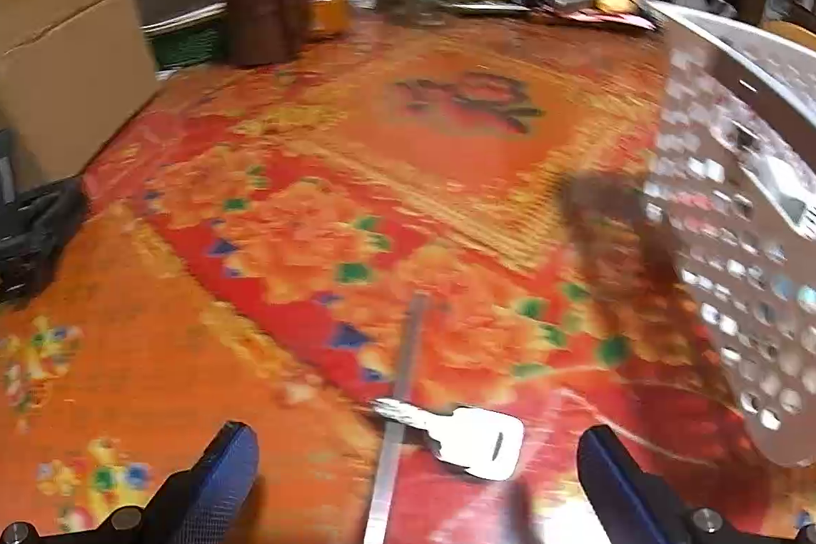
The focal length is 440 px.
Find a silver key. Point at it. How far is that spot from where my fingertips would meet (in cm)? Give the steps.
Where the fingertips would meet: pixel (416, 422), depth: about 13.1 cm
Silver key: pixel (480, 442), depth: about 15.4 cm
Ahead = object depth - fingertip depth = 15.4 - 13.1 = 2.3 cm
Right of the fingertips: about 2.3 cm
Down from the fingertips: about 1.4 cm
Distance = sqrt(ahead^2 + right^2 + down^2) = sqrt(2.3^2 + 2.3^2 + 1.4^2) = 3.5 cm
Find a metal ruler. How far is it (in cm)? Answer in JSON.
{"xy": [385, 486], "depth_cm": 15.3}
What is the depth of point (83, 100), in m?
0.28
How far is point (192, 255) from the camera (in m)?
0.23
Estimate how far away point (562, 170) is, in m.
0.27
